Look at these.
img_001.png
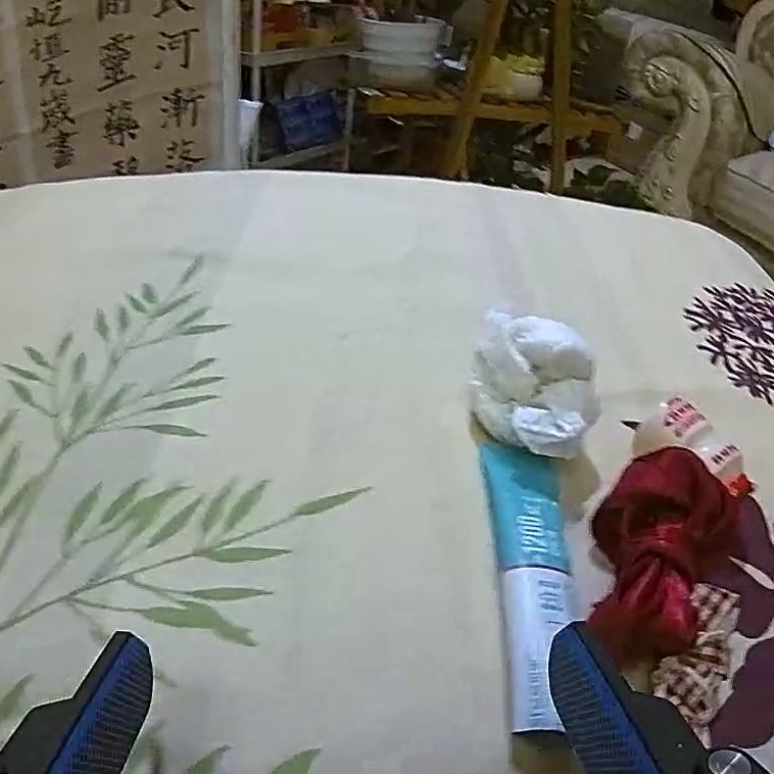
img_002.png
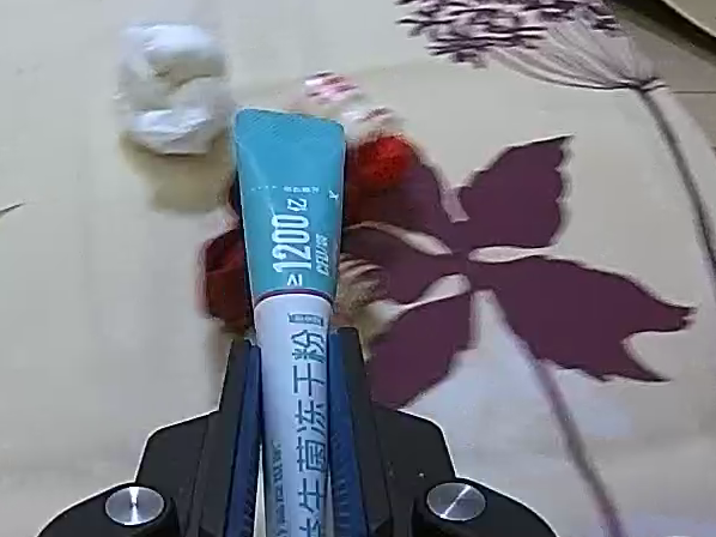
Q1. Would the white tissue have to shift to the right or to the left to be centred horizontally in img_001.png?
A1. left

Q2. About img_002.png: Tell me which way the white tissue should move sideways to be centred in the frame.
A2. right

